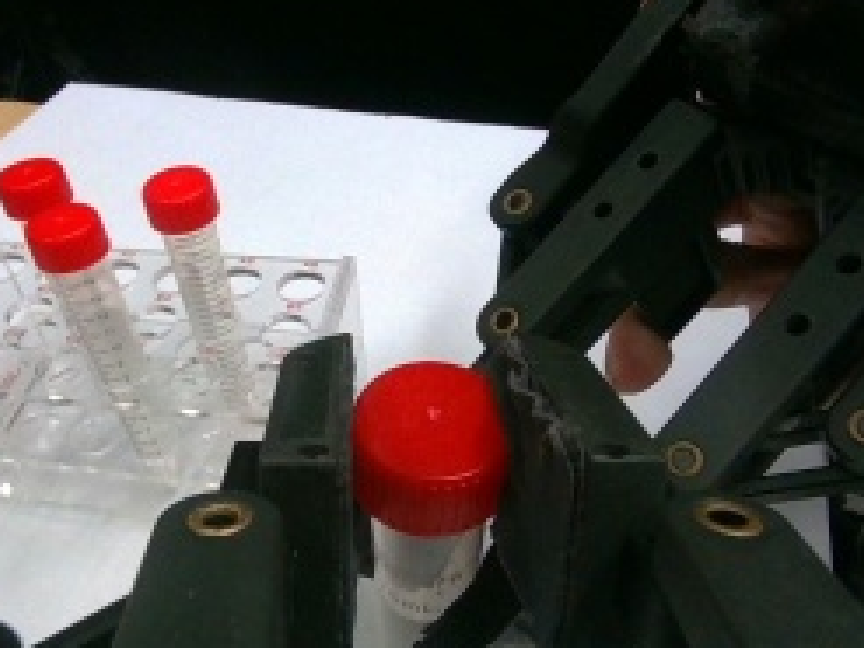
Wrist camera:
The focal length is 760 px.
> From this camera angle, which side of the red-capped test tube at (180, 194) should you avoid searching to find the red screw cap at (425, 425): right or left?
Left
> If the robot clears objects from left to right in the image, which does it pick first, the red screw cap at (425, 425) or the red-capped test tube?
The red-capped test tube
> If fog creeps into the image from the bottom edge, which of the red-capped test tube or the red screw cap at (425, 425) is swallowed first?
The red screw cap
